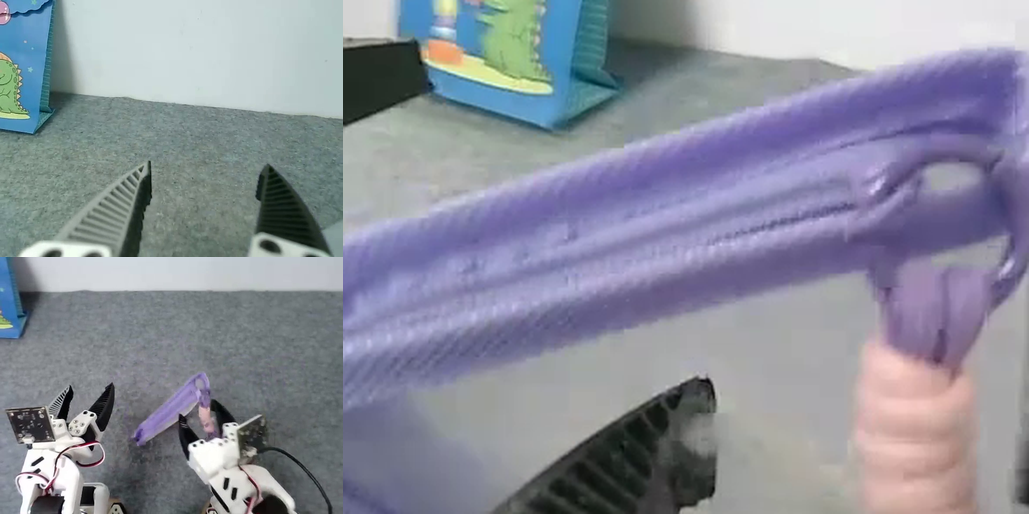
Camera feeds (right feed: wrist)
| the spot at pixel (666, 502) or the spot at pixel (377, 143) nearer camera | The spot at pixel (666, 502). |
| the spot at pixel (432, 23) camera range | 0.628 m. |
| camera-to-spot at pixel (893, 58) distance | 0.538 m. |
| larger camera distance the spot at pixel (586, 59) or the spot at pixel (634, 511) | The spot at pixel (586, 59). |
| true distance the spot at pixel (377, 143) to the spot at pixel (432, 23) | 0.101 m. |
| distance from camera to the spot at pixel (790, 59) | 0.591 m. |
